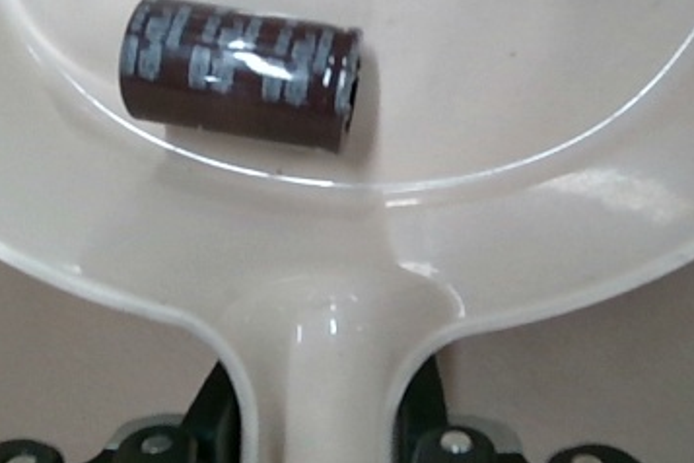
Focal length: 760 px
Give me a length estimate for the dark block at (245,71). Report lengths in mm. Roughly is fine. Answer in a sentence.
The maximum extent of the dark block at (245,71) is roughly 58 millimetres.

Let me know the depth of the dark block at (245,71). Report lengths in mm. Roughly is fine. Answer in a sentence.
In this image, the depth of the dark block at (245,71) is roughly 185 millimetres.

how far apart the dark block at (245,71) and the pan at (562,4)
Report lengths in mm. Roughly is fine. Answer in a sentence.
The direct distance between the dark block at (245,71) and the pan at (562,4) works out to 84 millimetres.

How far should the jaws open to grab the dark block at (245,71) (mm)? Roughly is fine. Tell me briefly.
In reality, the dark block at (245,71) is 30 millimetres wide.

